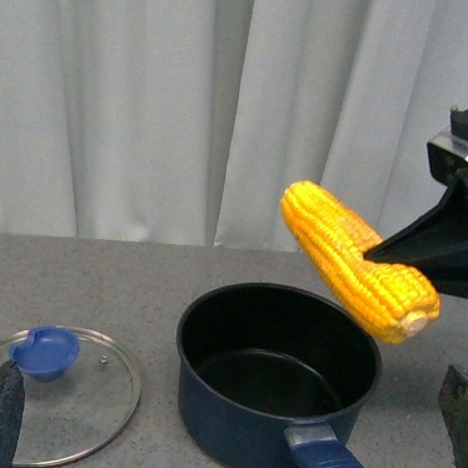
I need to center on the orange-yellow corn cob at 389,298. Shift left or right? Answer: right
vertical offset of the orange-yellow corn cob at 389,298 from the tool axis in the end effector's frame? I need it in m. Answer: down 0.083
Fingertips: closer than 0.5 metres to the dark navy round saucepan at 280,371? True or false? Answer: True
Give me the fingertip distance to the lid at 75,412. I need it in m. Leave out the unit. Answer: 0.374
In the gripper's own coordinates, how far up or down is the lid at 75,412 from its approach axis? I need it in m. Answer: down 0.252
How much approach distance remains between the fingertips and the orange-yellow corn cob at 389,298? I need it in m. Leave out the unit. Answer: 0.174
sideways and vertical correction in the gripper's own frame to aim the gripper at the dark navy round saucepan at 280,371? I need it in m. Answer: right 0.090, down 0.253
